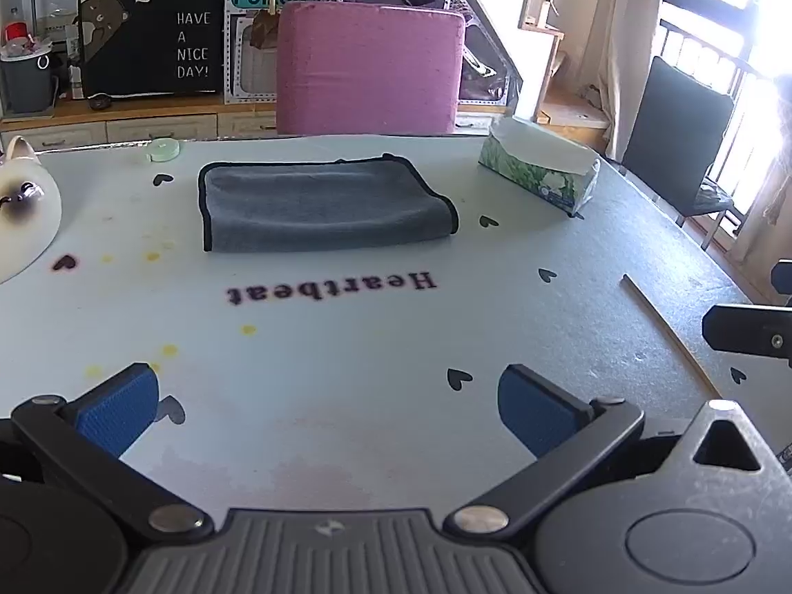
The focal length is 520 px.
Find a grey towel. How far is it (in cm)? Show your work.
Pixel: (323, 206)
Endpoints: (200, 210), (446, 197)
Apparent span = √((446 − 200)² + (210 − 197)²) = 246 px
Real span ≈ 30.0 cm
Distance from the camera = focal length × real span / apparent span = 520 × 30.0 / 246 = 63.4 cm
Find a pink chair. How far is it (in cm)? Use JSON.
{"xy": [371, 70], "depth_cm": 190.9}
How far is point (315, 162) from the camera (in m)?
0.738
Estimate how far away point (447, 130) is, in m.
2.163
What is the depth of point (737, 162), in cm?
204.7
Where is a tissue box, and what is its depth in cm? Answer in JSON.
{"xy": [541, 173], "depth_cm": 70.5}
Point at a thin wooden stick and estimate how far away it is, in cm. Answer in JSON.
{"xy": [668, 332], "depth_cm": 51.4}
